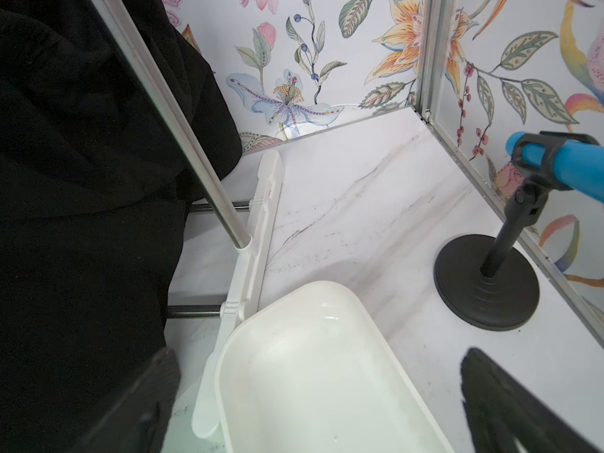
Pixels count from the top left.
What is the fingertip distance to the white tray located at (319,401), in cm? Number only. 26.2
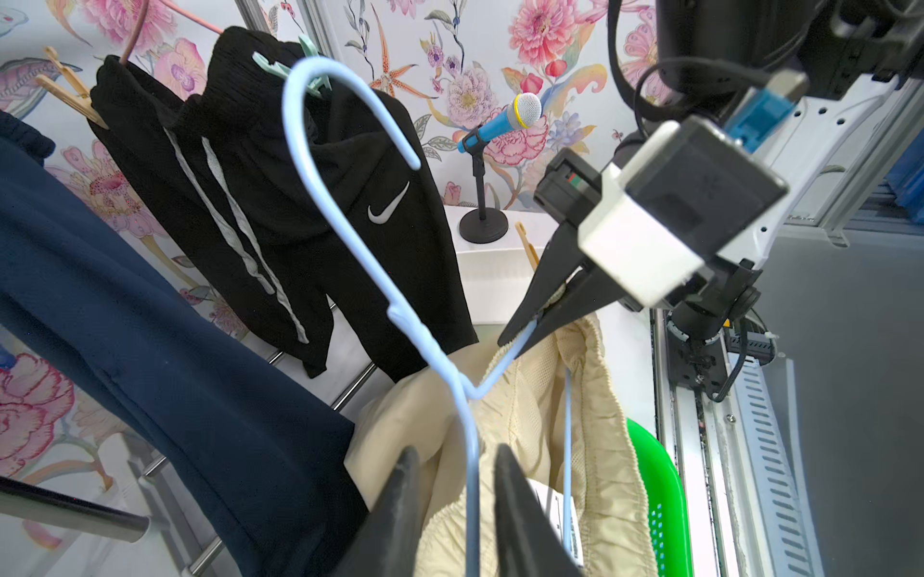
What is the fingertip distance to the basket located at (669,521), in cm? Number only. 30.6
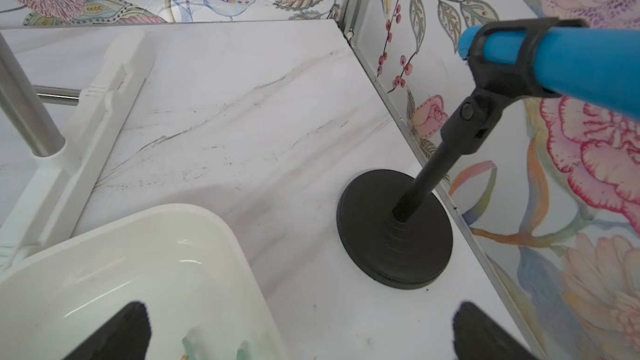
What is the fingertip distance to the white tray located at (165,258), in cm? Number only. 19.1
